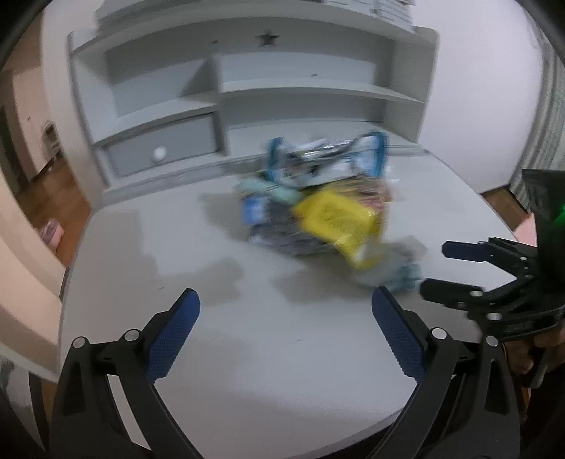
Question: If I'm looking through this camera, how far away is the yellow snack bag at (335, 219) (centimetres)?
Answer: about 15.7 cm

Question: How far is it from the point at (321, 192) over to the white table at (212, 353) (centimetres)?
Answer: about 17.0 cm

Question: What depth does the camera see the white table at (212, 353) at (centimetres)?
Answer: about 16.7 cm

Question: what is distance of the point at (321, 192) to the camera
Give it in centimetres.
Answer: about 16.7 cm

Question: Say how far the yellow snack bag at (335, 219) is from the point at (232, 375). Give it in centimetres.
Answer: about 15.8 cm

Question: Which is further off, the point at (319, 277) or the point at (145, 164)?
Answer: the point at (145, 164)

